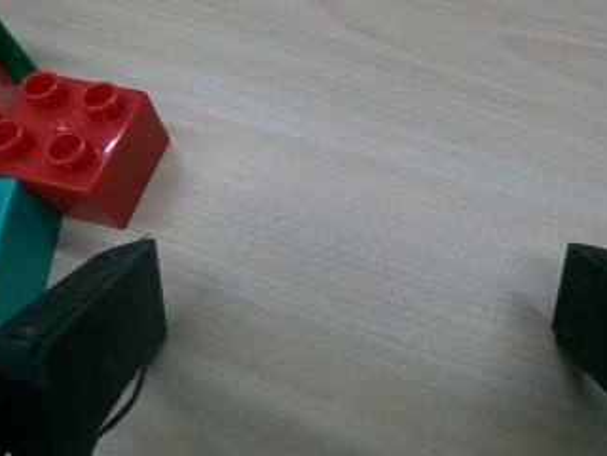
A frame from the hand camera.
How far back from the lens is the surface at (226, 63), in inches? 5.5 inches or so.
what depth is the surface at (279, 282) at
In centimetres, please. The depth is 10.4 centimetres.
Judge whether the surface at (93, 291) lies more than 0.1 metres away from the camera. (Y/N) N
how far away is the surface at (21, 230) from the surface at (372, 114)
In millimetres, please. Roughly 98 millimetres in a straight line.
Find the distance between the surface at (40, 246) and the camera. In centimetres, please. Approximately 10.3 centimetres.
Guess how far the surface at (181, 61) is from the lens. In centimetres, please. Somewhere near 14.1 centimetres.
